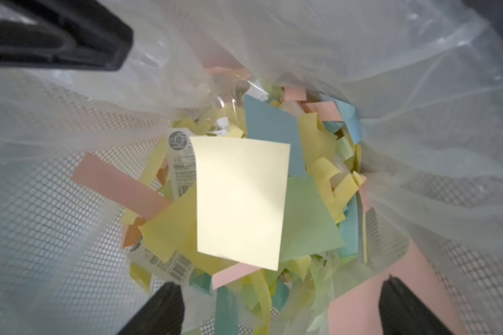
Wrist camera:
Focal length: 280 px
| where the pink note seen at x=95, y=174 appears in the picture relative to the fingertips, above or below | above |
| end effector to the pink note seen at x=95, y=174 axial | 77 millimeters |
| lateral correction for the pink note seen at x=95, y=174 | 113 millimeters to the left |
